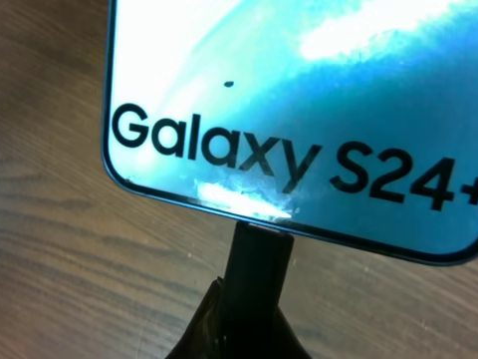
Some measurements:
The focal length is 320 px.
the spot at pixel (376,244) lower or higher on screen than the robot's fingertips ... higher
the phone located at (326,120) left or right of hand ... right
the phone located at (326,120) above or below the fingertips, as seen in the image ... above
